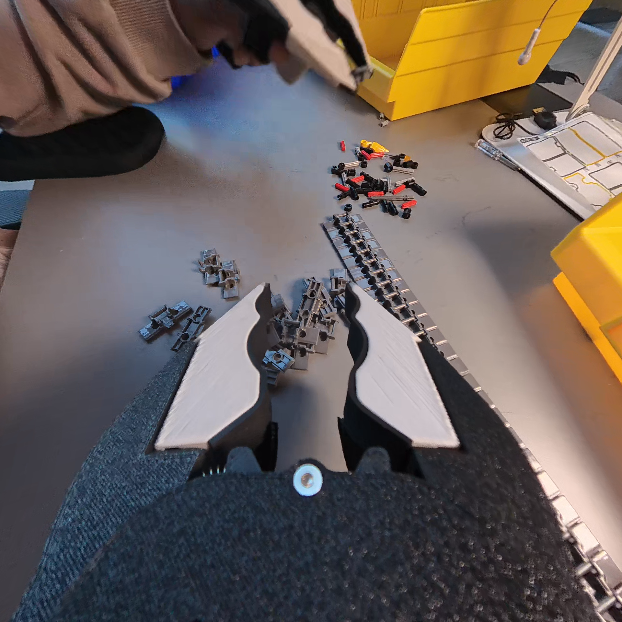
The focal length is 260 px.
For the log: distance between point (392, 267) and point (110, 313), in cm? Answer in JSON. -> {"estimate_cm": 22.7}
Does the gap between the lens and point (392, 267) exceed 40cm? Answer in JSON. -> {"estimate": false}
How do point (550, 136) and point (221, 489) compare, which is closer to the camera? Answer in JSON. -> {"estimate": "point (221, 489)"}
Tell me the distance from the viewpoint to point (312, 50). [cm] Answer in JSON. -> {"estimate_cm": 20.0}
What distance is point (144, 427) from the camera at, in cm? Answer in JSON. -> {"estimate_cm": 6.5}
